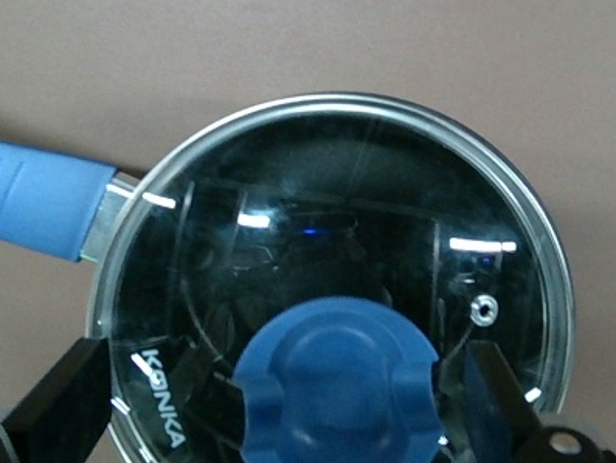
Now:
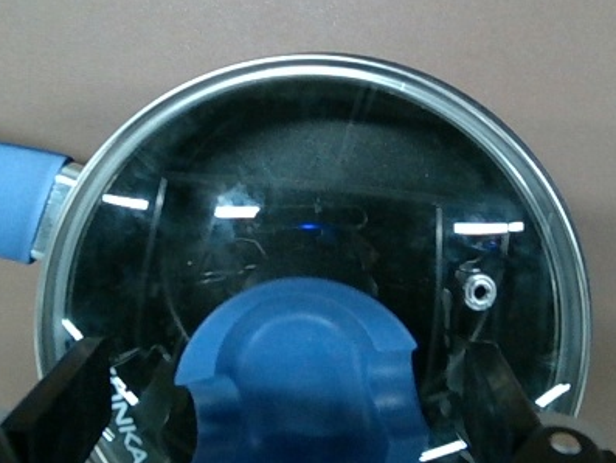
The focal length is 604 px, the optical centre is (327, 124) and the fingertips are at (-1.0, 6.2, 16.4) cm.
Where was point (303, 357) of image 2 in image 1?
[339, 363]
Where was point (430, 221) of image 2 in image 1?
[429, 234]
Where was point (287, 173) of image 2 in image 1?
[305, 186]
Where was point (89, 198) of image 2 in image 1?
[139, 211]
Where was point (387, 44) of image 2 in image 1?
[401, 72]
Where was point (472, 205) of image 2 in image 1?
[469, 223]
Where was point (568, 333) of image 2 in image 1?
[554, 344]
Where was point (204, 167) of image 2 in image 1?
[234, 180]
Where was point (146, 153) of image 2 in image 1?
[195, 170]
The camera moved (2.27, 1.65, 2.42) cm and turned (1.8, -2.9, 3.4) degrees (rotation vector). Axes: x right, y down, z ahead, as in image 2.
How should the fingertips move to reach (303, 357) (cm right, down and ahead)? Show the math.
Match in image 1: (339, 363)
Lens distortion: small
With the camera's turn undone = (339, 363) rotated by (-1.8, 2.9, -3.4) degrees = (385, 384)
Disparity in x = 385 − 303 = 82 px
Pixels from centre = 385 − 327 = 58 px
Depth = (focal length × move right − pixels from centre × move ahead) ÷ disparity = (604 × 2.27 − 58 × 2.42) ÷ 82 = (1371.08 − 140.36) ÷ 82 = 1230.72 ÷ 82 = 15.0 cm
Right of the camera = (x − centre x) × depth ÷ focal length = (303 − 327) × 15.0 ÷ 604 = -0.6 cm
Down from the camera = (y − centre y) × depth ÷ focal length = (357 − 124) × 15.0 ÷ 604 = 5.8 cm
Offset = (right, down, depth) − fingertips = (-0.6, 5.8, 15.0) − (-1.0, 6.2, 16.4) = (0.4, -0.4, -1.4) cm
Would closing now pinch that exact spot? yes
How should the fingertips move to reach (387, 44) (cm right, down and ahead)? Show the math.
Match in image 1: (401, 72)
Lens distortion: small
With the camera's turn undone = (401, 72) rotated by (-1.8, 2.9, -3.4) degrees = (429, 86)
Disparity in x = 429 − 387 = 42 px
Pixels from centre = 429 − 327 = 102 px
Depth = (focal length × move right − pixels from centre × move ahead) ÷ disparity = (604 × 2.27 − 102 × 2.42) ÷ 42 = (1371.08 − 246.84) ÷ 42 = 1124.24 ÷ 42 = 26.8 cm
Right of the camera = (x − centre x) × depth ÷ focal length = (387 − 327) × 26.8 ÷ 604 = 2.7 cm
Down from the camera = (y − centre y) × depth ÷ focal length = (44 − 124) × 26.8 ÷ 604 = -3.5 cm
Offset = (right, down, depth) − fingertips = (2.7, -3.5, 26.8) − (-1.0, 6.2, 16.4) = (3.7, -9.7, 10.4) cm
Would closing now pinch that exact spot? no
